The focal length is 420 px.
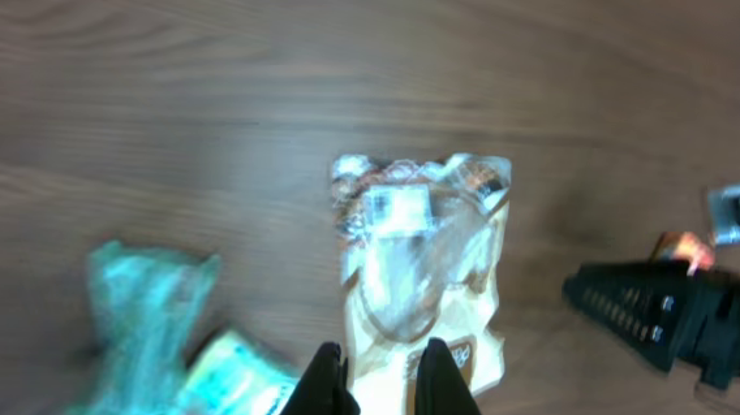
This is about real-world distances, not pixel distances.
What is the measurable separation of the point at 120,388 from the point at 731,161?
675 millimetres

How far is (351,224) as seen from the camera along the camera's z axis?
14.15 inches

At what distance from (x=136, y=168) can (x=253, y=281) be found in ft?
0.397

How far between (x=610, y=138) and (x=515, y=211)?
0.142 metres

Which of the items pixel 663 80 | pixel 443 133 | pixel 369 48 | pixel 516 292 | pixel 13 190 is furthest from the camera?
pixel 663 80

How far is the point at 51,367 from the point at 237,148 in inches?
8.05

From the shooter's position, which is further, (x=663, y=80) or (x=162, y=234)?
(x=663, y=80)

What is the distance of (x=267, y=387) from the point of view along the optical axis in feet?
1.018

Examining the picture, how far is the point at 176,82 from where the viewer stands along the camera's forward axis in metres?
0.310

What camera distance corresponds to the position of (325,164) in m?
0.350

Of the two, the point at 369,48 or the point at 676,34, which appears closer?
the point at 369,48

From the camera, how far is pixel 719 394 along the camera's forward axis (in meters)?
0.529

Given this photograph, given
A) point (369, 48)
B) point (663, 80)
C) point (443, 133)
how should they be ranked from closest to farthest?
point (369, 48) < point (443, 133) < point (663, 80)

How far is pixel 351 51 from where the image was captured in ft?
1.166

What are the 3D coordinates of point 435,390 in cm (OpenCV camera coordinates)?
(1.1, 3.1, 7.0)

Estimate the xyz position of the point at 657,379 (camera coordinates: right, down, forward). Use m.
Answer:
(0.332, 0.199, 0.491)

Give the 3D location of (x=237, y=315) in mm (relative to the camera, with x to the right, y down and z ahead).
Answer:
(-105, 86, 329)

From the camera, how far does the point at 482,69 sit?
0.400 meters

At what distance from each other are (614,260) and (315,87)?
364mm

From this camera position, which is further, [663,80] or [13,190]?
[663,80]

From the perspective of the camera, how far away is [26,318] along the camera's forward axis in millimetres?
280

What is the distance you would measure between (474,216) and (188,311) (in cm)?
24.2

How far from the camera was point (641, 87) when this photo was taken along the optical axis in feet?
1.541
